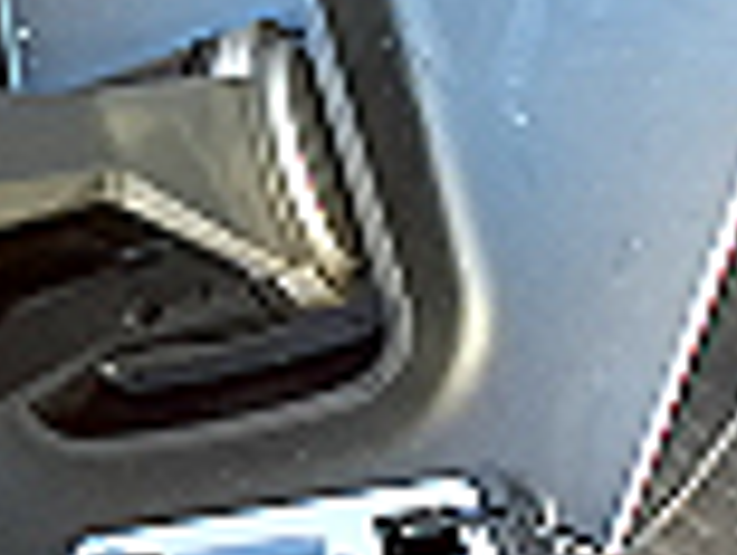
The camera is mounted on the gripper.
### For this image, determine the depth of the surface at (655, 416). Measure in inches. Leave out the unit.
14.1

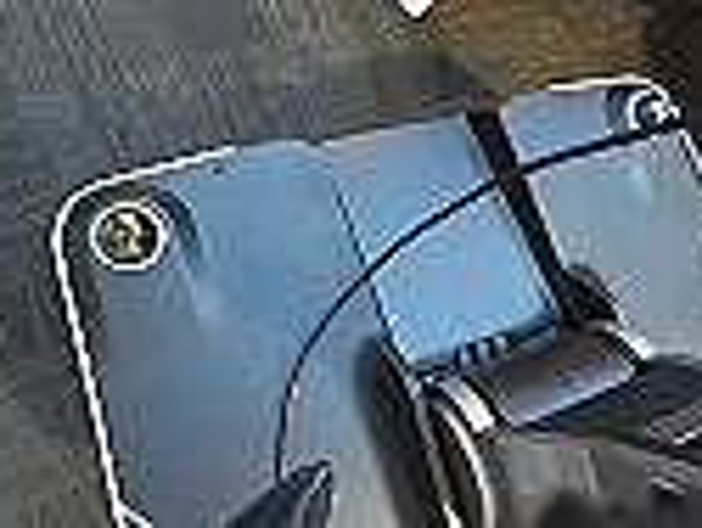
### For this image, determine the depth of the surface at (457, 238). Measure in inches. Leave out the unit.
18.6

